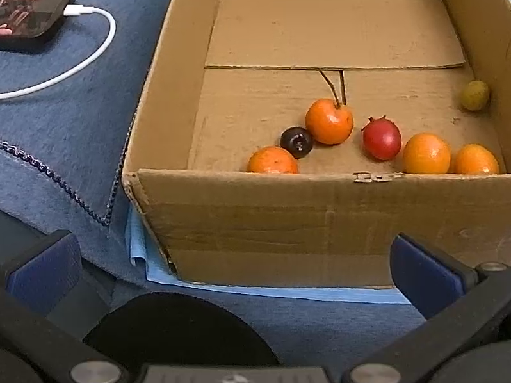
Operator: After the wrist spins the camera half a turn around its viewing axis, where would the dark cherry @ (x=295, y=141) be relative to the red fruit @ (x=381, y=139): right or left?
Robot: right
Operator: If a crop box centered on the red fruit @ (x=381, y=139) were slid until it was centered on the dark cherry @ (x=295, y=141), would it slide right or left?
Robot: left
